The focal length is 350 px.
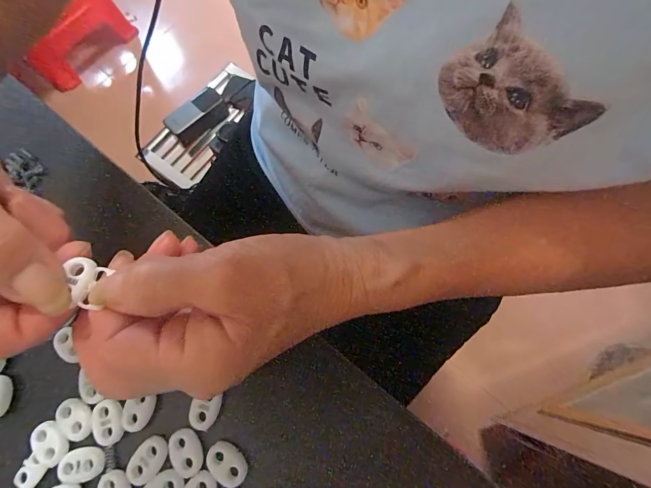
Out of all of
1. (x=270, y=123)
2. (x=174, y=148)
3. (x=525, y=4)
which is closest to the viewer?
(x=525, y=4)

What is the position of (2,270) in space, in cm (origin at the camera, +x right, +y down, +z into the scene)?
(-12.0, 0.9, 12.8)

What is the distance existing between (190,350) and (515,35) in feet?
0.562

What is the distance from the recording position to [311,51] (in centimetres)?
18.5

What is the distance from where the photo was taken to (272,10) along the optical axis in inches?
7.18

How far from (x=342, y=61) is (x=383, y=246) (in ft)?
0.330

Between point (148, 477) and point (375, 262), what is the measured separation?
15.9 cm

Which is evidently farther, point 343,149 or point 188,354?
point 343,149

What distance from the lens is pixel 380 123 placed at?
194 millimetres

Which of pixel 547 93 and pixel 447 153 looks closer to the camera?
pixel 547 93

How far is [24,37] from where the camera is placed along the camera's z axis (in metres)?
0.197

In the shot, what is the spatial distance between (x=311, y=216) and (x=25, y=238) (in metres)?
0.214

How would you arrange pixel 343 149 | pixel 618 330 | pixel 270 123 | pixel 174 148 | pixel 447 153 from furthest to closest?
pixel 618 330 → pixel 174 148 → pixel 270 123 → pixel 343 149 → pixel 447 153

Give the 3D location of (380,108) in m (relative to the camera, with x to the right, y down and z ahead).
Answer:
(0.030, -0.074, 0.184)

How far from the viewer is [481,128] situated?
156 mm

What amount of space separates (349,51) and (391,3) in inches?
1.19

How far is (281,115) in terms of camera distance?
294mm

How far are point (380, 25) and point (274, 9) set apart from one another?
6.4 centimetres

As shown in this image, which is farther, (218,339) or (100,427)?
(100,427)

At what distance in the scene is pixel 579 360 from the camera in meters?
0.954

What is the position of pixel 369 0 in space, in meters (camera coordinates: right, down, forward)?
(0.020, -0.113, 0.153)

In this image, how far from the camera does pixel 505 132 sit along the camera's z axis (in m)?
0.152

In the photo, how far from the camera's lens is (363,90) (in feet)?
0.600
